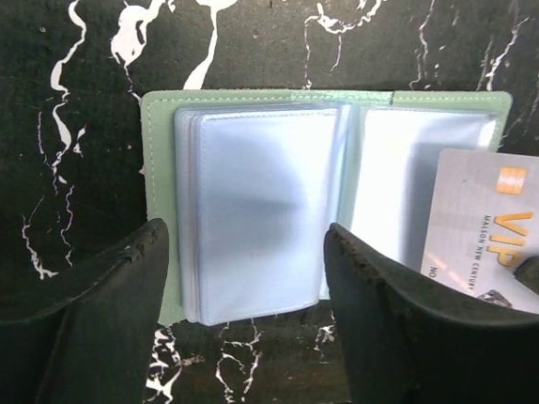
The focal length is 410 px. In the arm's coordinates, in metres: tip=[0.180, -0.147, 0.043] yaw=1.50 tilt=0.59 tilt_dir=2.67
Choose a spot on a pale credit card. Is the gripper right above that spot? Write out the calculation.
Pale credit card: at (514, 201)
Going straight down, the gripper lands at: (235, 215)
Offset right in the picture ≈ 0.105 m
Offset up in the picture ≈ 0.007 m
Picture right, in the arm's axes = (cos(yaw), sin(yaw)) = (cos(1.50), sin(1.50)) = (0.071, 0.997)
Picture up, in the arm's axes = (-sin(yaw), cos(yaw)) = (-0.997, 0.071)
Move = offset right * picture right + offset up * picture up = 0.105 * (0.071, 0.997) + 0.007 * (-0.997, 0.071) = (0.000, 0.105) m
Target = tip + move = (0.180, -0.147) + (0.000, 0.105) = (0.180, -0.042) m
Length of the move = sqrt(0.000^2 + 0.105^2) = 0.105 m
Lined up (within 0.02 m)? 0.105 >= 0.02, so no
